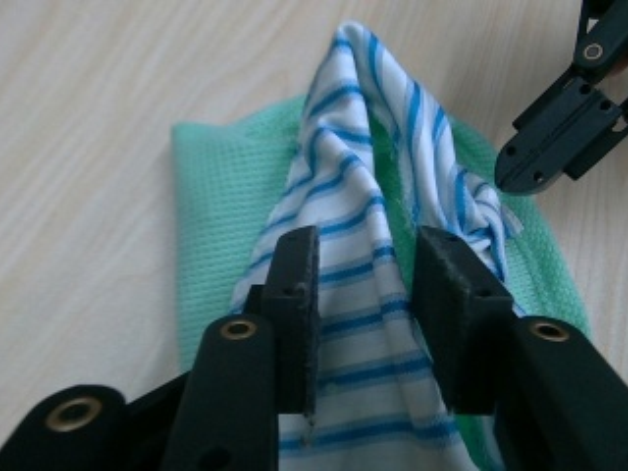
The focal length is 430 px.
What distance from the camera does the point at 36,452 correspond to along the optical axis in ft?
0.164

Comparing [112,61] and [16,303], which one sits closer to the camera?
[16,303]

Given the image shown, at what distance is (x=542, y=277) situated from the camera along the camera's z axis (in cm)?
17.3

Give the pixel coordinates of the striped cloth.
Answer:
(356, 177)

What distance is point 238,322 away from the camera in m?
0.072

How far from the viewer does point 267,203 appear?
17.3 cm

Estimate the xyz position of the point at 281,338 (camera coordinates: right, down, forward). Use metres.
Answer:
(-0.006, 0.018, 0.075)

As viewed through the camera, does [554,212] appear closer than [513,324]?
No

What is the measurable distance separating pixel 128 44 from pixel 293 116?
0.290 feet

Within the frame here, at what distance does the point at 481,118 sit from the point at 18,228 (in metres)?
0.205

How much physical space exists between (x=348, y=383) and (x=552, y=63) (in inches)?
8.28

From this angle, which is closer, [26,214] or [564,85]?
[564,85]

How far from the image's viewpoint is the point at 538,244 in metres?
0.178

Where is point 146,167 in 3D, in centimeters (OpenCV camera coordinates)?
(-6.9, -2.8, 17.9)

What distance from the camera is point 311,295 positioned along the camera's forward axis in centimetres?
8.2

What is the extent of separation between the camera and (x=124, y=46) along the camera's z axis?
8.05 inches

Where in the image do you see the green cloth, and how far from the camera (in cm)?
(228,185), 17.3 cm

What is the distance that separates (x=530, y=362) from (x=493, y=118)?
17.3cm

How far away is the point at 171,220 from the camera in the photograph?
0.171m
